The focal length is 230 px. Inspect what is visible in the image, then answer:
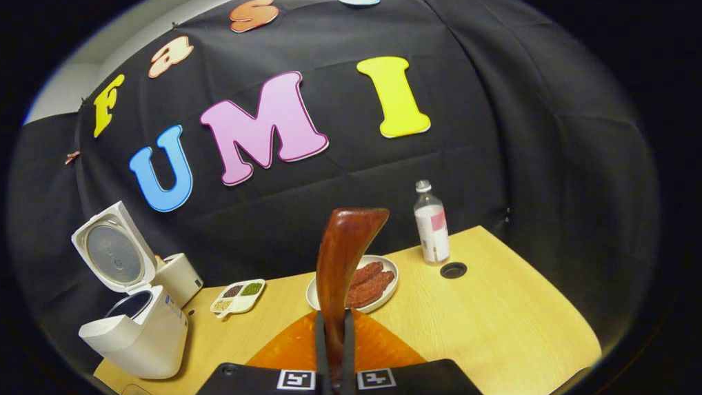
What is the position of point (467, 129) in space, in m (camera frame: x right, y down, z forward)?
(0.365, -0.246, 0.591)

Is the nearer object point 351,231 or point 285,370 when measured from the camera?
point 285,370

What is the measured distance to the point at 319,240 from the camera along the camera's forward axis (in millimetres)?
656

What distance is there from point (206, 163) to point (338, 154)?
424 millimetres

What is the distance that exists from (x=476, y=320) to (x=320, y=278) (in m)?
0.28

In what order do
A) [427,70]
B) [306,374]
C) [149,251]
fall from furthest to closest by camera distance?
1. [427,70]
2. [149,251]
3. [306,374]

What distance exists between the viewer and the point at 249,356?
0.855 ft

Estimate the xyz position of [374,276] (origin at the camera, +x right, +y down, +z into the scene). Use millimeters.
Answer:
(51, 181, 420)

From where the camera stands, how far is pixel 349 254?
104 millimetres

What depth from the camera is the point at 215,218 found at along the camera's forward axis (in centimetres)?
63.2

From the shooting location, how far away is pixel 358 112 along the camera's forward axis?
1.893 feet

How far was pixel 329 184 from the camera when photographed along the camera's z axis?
24.38 inches

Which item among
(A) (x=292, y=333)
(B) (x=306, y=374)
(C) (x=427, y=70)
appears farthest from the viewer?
(C) (x=427, y=70)

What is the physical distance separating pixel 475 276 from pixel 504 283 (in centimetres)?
6.3

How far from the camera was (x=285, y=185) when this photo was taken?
2.025 feet

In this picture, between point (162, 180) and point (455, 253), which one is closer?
point (455, 253)

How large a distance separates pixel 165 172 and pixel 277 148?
1.500ft

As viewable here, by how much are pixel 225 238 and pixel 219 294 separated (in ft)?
0.71

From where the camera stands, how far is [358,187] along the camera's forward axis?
622 millimetres

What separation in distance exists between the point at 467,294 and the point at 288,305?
363mm

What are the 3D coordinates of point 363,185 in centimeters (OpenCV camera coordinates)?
(3.6, -4.0, 62.2)

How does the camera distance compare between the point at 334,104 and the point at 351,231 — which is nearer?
the point at 351,231

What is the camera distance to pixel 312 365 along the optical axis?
2.66 inches
